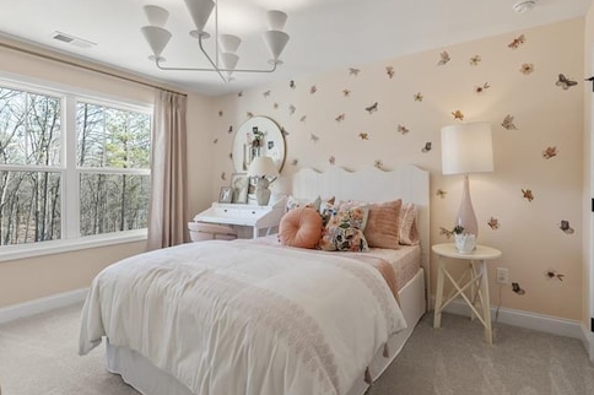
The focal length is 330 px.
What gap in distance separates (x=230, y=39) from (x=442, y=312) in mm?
2806

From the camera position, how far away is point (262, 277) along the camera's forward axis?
5.42 ft

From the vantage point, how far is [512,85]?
2.51 meters

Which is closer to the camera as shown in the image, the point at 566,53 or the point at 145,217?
the point at 566,53

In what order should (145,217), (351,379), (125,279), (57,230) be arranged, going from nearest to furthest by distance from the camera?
1. (351,379)
2. (125,279)
3. (57,230)
4. (145,217)

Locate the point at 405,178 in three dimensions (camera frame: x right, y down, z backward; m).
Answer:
(1.00, -0.18, -2.96)

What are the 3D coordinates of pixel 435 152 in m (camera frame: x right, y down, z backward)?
(1.25, -0.41, -2.89)

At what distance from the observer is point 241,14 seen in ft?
7.69

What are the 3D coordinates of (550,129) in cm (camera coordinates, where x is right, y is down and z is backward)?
(193, -52, -237)

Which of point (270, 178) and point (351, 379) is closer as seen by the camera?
point (351, 379)

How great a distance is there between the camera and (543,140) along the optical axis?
2402mm

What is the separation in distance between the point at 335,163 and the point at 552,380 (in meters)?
2.43

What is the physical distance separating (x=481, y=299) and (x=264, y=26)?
2.63 metres

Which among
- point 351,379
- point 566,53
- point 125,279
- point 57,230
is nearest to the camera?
point 351,379

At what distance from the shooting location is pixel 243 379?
4.33 feet

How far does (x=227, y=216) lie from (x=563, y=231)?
3202mm

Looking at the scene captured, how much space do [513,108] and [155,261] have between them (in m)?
2.81

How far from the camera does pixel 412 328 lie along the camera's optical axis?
255 cm

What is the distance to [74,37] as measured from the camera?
2825mm

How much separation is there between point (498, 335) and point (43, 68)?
14.7 feet

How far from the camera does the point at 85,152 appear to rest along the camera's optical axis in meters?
3.53

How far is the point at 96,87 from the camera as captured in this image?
3.47 m

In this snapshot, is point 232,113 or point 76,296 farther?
point 232,113
